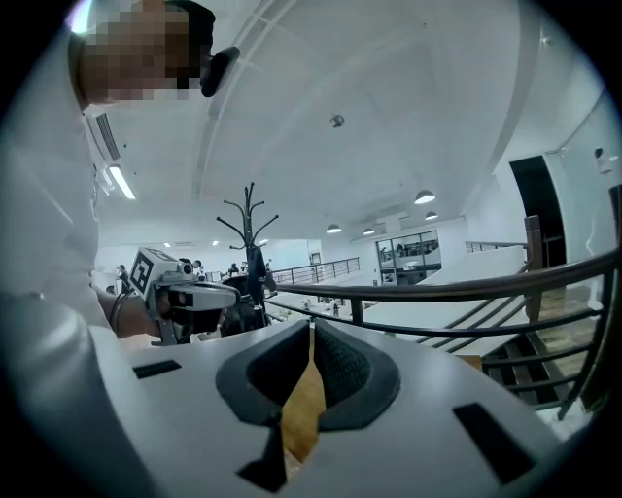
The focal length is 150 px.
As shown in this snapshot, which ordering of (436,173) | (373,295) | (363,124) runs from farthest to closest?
1. (436,173)
2. (363,124)
3. (373,295)

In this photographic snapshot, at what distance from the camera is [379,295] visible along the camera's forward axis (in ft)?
2.225

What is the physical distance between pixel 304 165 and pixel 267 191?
1.443 m

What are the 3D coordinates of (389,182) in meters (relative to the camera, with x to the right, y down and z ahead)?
(2.469, -2.085, 4.122)

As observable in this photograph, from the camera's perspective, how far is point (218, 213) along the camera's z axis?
13.300 feet

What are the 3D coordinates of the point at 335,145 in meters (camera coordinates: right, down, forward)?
(0.527, -2.212, 2.772)

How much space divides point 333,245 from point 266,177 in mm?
3735

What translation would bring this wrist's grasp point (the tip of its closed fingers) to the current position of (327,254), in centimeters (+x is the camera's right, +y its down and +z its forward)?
(65.0, 20.2, 586.8)

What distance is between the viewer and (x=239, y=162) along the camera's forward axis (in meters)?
2.873

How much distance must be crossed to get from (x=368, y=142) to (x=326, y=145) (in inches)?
37.14

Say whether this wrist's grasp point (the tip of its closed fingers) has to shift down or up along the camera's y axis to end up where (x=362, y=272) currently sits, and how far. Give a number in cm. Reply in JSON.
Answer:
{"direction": "down", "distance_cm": 104.5}

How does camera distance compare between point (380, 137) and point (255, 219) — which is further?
point (255, 219)

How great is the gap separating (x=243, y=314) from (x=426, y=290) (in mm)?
1265

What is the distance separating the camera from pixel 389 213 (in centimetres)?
570.4

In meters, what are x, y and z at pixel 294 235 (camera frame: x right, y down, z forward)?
(-0.604, -0.453, 5.387)

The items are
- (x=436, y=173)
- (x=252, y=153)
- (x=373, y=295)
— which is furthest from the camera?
(x=436, y=173)

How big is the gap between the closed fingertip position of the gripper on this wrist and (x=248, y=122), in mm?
3098

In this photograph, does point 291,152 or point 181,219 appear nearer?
point 291,152

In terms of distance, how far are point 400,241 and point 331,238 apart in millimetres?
3136

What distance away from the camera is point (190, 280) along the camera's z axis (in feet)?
0.746

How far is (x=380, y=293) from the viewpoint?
2.217 ft

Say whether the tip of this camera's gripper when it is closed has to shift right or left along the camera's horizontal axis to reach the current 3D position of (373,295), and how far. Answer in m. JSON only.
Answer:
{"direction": "right", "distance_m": 0.326}

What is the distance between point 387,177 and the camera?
3.876 meters

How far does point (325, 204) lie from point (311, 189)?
1.147 metres

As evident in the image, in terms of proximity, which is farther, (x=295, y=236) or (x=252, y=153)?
(x=295, y=236)

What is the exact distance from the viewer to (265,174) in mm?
3448

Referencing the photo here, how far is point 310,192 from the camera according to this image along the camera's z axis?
14.784 ft
